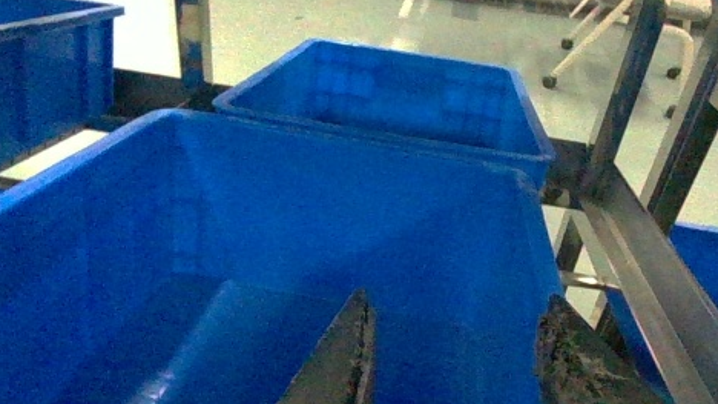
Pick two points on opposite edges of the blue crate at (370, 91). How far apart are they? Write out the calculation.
Actual size ≈ 34.2 cm
Edge pixels: (267, 67), (545, 133)
Size in the image = √((545 - 267)² + (133 - 67)²) = 286 px
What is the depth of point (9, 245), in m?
0.344
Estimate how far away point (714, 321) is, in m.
0.586
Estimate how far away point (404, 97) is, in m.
0.960
